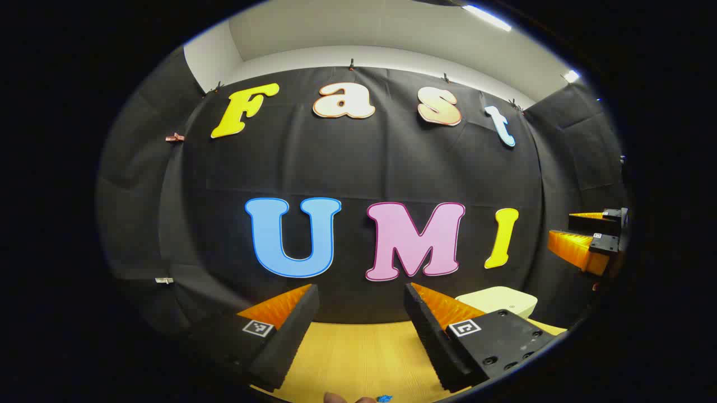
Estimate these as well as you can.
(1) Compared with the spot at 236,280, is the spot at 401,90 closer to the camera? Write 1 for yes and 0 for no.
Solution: 0
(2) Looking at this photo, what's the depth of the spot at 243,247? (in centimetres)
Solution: 51.0 centimetres
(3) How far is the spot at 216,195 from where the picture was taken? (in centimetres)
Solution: 51.5 centimetres
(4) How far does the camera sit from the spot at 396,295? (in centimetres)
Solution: 53.2 centimetres
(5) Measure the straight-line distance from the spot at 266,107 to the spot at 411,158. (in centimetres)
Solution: 60.2 centimetres
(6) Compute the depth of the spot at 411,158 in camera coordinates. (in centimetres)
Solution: 55.6 centimetres
